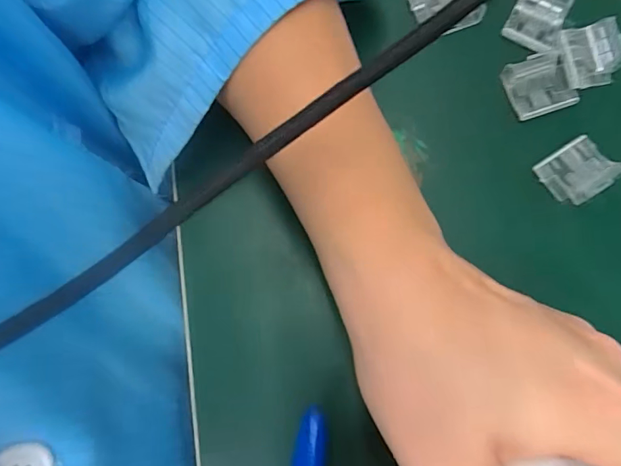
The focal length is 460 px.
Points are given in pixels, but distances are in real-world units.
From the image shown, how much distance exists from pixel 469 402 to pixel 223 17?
14.5cm

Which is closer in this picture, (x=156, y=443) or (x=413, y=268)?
(x=413, y=268)

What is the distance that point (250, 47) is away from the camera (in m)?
0.159

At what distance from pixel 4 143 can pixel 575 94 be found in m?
0.232

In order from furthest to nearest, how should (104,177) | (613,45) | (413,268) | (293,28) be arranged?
(613,45) > (104,177) > (293,28) > (413,268)

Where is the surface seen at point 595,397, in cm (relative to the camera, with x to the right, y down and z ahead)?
(7.6, 4.4, 11.7)

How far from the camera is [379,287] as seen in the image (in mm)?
138

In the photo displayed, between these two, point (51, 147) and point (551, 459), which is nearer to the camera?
point (551, 459)

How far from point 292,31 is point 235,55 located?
2.1 centimetres

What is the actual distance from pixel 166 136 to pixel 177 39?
0.127 ft

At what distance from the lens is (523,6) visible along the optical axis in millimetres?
220

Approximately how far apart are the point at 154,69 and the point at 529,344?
155mm

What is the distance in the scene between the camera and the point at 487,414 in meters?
0.118

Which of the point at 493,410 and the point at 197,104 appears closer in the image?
the point at 493,410

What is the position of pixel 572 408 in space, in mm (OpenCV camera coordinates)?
(69, 46, 116)

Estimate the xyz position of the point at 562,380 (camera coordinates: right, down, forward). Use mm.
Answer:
(68, 40, 120)

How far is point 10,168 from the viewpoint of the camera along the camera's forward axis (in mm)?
157

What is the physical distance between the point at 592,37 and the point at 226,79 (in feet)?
0.558

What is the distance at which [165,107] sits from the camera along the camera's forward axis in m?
0.178

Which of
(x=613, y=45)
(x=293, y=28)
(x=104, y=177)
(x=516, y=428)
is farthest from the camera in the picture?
(x=613, y=45)

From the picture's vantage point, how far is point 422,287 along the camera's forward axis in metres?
0.137

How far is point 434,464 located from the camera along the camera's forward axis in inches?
4.67

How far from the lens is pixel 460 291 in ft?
0.458
